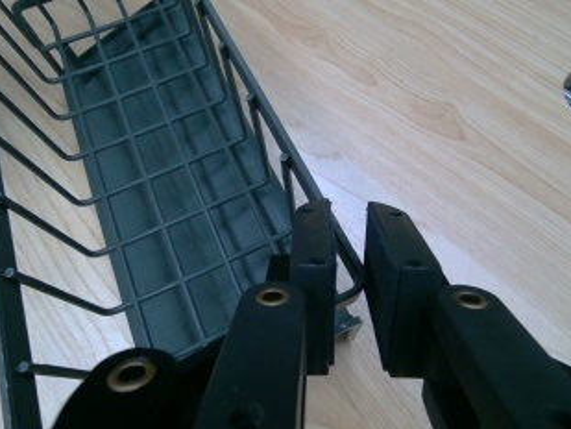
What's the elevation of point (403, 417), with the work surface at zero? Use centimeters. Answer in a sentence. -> Its height is 0.0 cm.
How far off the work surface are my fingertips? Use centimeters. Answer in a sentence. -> I'd estimate 9.8 cm.
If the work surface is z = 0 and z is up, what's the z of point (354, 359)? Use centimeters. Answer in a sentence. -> Its height is 0.0 cm.
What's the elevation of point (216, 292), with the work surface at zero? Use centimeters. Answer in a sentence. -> It's 2.0 cm up.
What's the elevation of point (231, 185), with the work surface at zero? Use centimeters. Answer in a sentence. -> Its height is 2.2 cm.
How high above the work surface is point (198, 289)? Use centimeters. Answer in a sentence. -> Its height is 2.0 cm.
